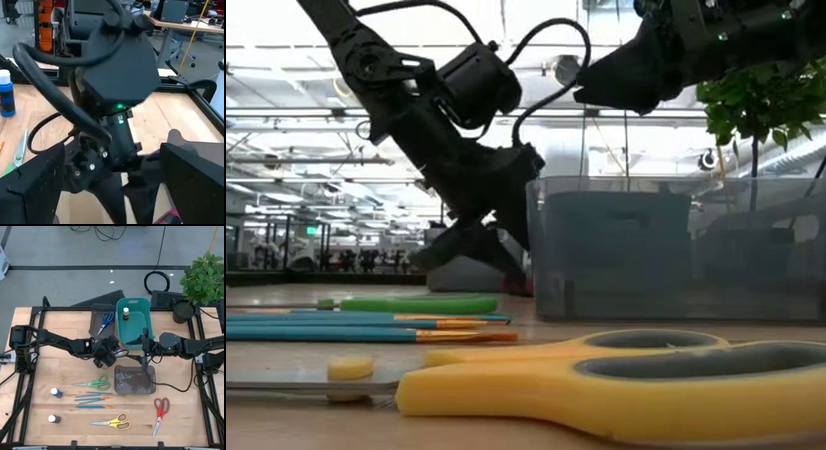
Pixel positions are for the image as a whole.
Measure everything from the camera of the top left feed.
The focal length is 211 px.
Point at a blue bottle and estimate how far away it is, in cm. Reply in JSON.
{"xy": [4, 92], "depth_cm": 42.5}
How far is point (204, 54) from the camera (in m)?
3.772
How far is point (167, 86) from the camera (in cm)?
62.8
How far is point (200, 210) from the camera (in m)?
0.072
